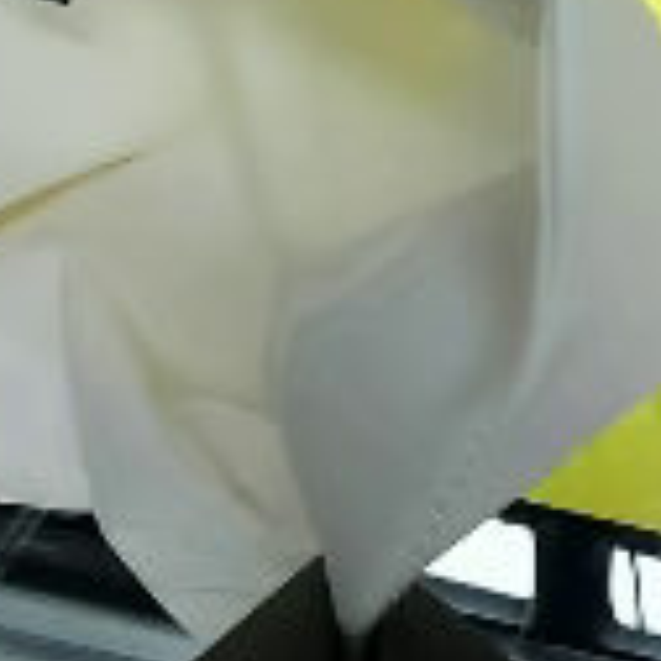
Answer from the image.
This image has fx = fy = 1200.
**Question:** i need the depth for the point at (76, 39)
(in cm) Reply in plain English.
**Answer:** 28.5 centimetres or so.

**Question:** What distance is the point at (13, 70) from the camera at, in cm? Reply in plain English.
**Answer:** Around 29.1 centimetres.

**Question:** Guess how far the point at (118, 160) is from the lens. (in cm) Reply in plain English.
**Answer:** Looks like 29.6 centimetres.

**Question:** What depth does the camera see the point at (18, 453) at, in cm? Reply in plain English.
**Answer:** Maybe 32.6 centimetres.

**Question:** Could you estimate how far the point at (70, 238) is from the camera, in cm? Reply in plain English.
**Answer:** Around 30.5 centimetres.

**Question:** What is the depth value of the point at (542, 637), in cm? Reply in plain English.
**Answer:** Looks like 32.5 centimetres.

